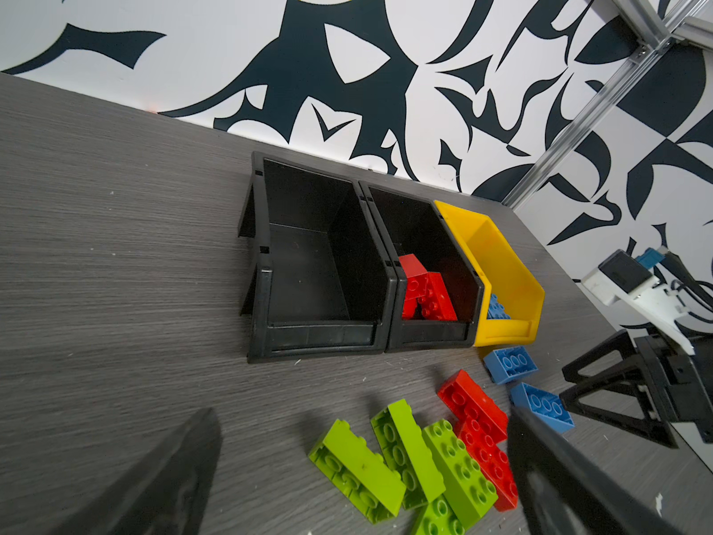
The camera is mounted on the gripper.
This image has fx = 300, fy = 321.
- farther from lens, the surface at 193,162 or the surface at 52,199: surface at 193,162
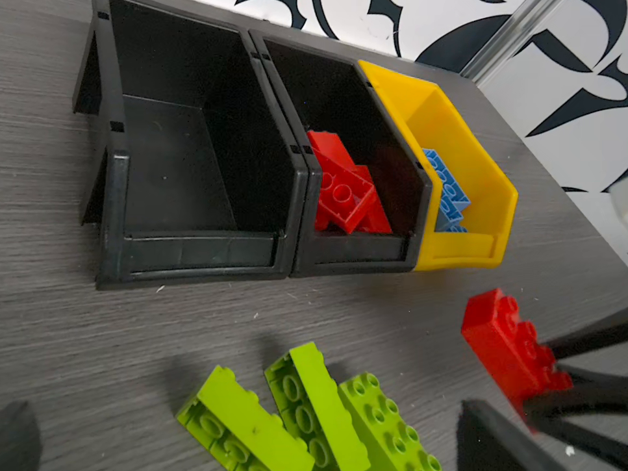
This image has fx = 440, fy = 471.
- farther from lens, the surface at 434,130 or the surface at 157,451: surface at 434,130
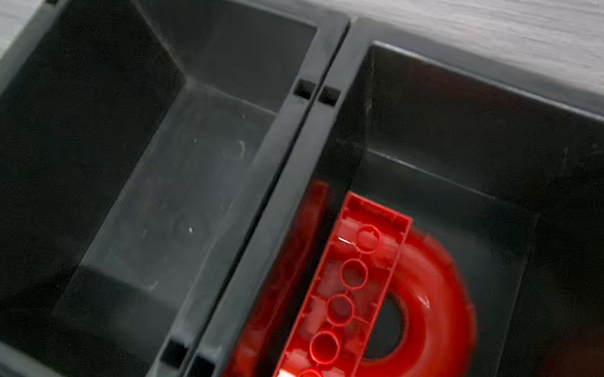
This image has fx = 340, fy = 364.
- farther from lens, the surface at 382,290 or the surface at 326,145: surface at 382,290
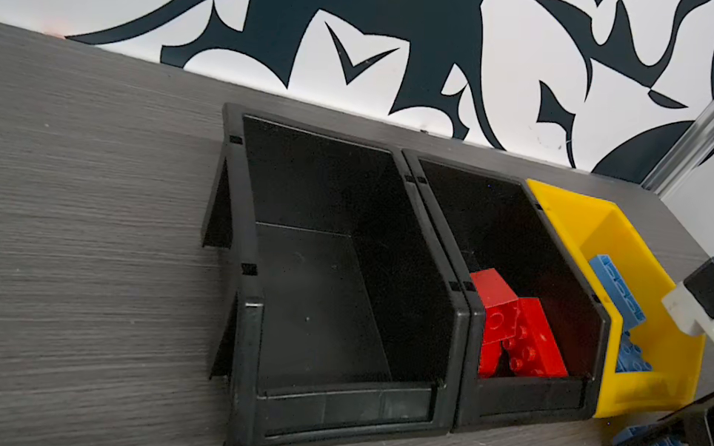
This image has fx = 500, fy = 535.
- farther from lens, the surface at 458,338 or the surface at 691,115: surface at 691,115
